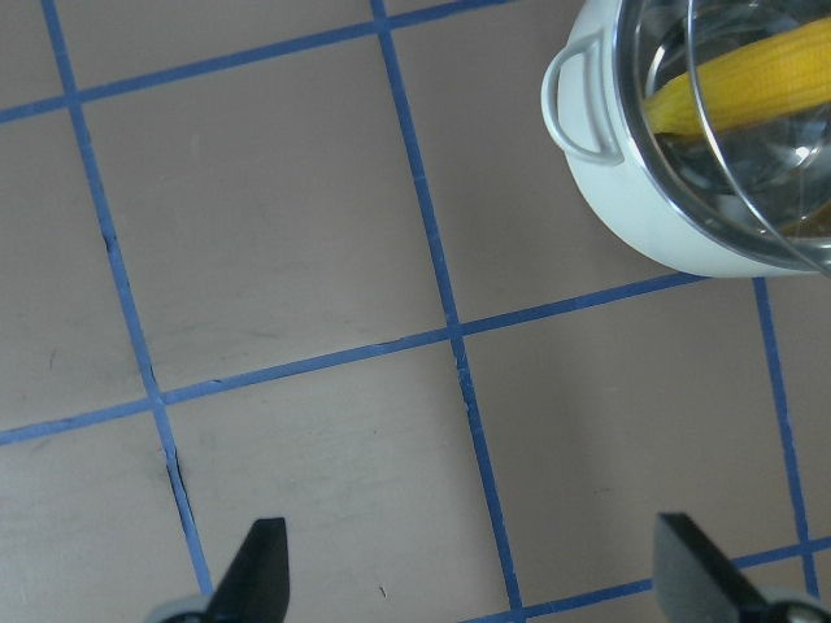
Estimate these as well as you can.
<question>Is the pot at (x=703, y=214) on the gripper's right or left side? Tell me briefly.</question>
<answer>My answer: right.</answer>
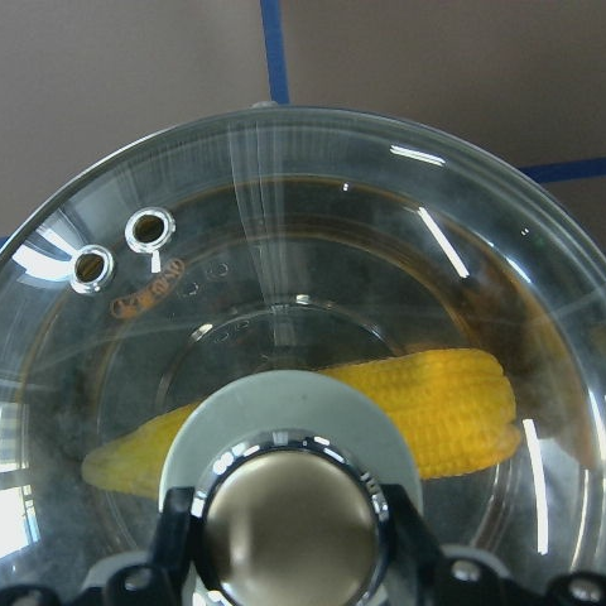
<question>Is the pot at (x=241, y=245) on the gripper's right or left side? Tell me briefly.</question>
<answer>My answer: left.</answer>
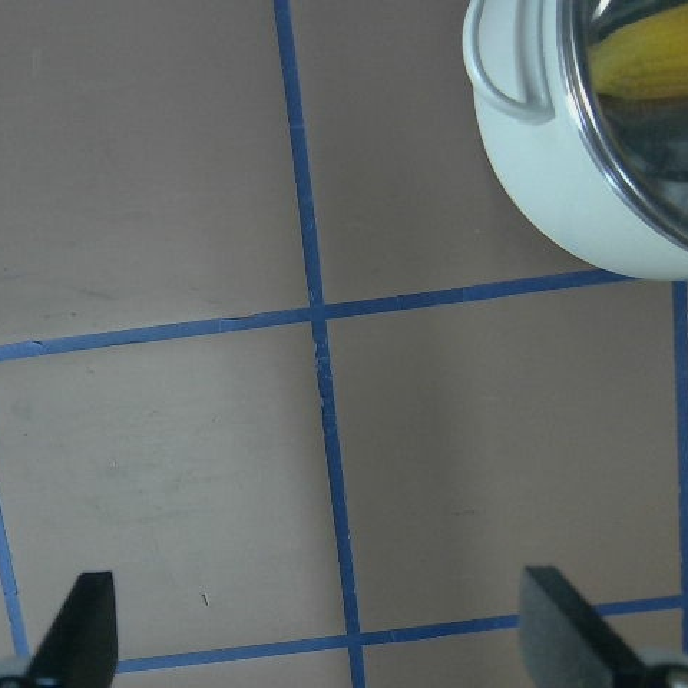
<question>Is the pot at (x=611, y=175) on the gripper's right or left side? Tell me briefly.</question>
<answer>My answer: right.</answer>
